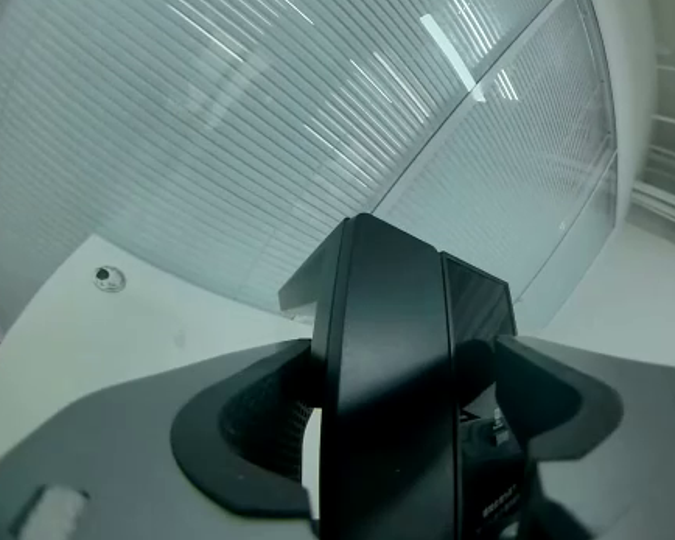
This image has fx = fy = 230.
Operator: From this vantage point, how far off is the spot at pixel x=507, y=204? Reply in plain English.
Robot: Approximately 69.1 cm.
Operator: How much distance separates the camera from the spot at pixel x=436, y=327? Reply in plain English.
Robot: Roughly 10.3 cm from the viewpoint.
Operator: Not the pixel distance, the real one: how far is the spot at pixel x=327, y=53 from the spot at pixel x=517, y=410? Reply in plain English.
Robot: My estimate is 56.3 cm.
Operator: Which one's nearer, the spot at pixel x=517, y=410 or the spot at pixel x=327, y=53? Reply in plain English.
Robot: The spot at pixel x=517, y=410 is closer to the camera.
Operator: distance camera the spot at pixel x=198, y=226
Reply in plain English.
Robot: Roughly 50.8 cm.
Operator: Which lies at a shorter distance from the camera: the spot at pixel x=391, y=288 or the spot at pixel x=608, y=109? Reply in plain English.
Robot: The spot at pixel x=391, y=288 is the nearer one.
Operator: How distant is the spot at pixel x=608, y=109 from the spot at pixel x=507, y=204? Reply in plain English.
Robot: Roughly 101.8 cm.
